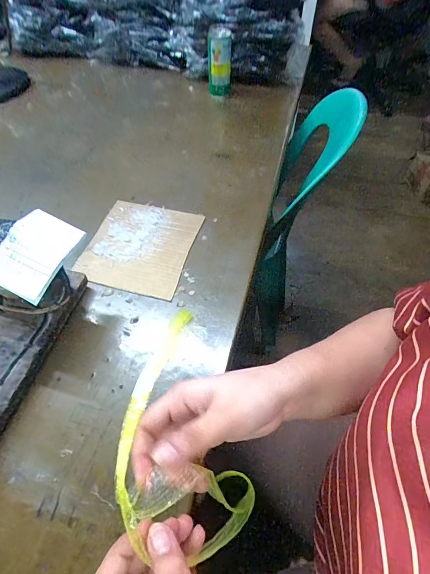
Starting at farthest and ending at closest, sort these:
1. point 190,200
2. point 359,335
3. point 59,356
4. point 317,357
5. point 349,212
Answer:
point 349,212
point 190,200
point 59,356
point 359,335
point 317,357

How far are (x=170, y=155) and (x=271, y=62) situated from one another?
354mm

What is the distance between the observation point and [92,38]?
87.0 centimetres

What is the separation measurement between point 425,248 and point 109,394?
5.066 ft

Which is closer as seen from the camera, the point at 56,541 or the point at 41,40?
the point at 56,541

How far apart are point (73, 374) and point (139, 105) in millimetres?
816

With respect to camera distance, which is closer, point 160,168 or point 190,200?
point 160,168

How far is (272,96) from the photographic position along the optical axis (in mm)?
819

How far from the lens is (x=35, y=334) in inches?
15.77

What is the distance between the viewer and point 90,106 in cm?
96.6

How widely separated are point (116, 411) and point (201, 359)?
113mm

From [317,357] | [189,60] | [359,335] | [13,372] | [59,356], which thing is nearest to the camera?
[317,357]

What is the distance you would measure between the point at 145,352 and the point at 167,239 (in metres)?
0.192

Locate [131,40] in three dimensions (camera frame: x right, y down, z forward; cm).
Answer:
(-21.1, -62.4, 84.8)

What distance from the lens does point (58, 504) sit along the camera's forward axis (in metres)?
0.324

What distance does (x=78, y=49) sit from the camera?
0.894 m

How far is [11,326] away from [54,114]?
31.86 inches

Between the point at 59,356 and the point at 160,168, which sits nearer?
the point at 59,356

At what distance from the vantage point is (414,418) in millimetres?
205

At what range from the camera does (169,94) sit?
86.8 centimetres

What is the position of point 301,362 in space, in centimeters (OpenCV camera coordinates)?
(7.3, 6.4, 28.3)

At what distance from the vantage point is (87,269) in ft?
1.599

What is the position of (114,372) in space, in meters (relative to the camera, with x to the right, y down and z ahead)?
(-0.121, 0.102, 0.402)
